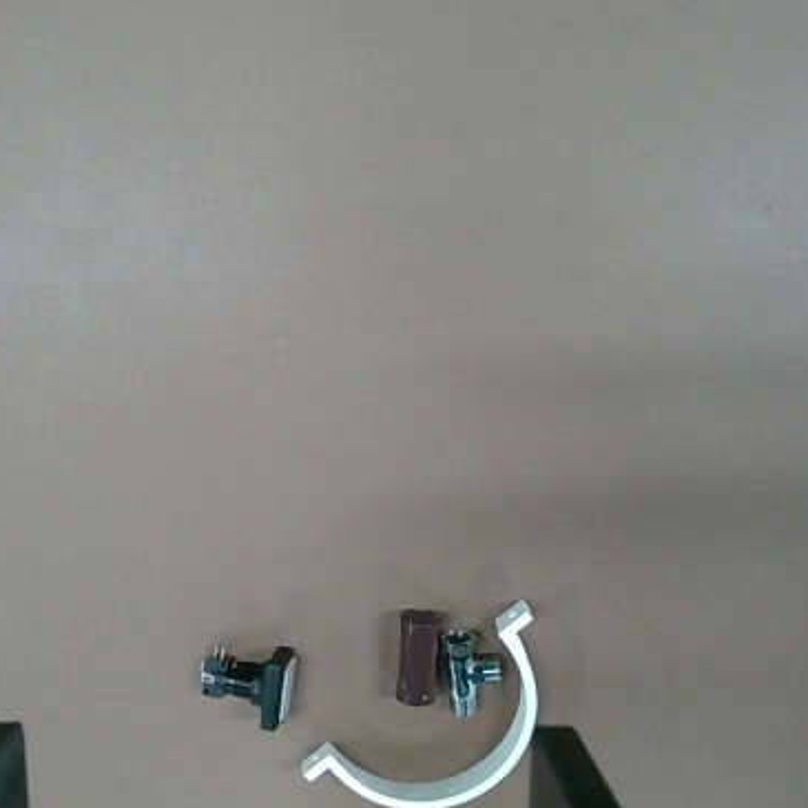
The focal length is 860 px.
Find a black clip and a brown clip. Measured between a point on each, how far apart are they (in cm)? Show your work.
Black clip: pixel (255, 682), depth: about 59.5 cm
Brown clip: pixel (419, 656), depth: about 58.5 cm
Difference across the image: about 11.4 cm
Depth difference = 59.5 - 58.5 = 1.0 cm
Total distance = sqrt(difference across the image^2 + depth difference^2) = sqrt(11.4^2 + 1.0^2) = 11.4 cm
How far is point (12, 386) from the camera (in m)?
0.584
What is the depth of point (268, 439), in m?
0.586
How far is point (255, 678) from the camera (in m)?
0.596
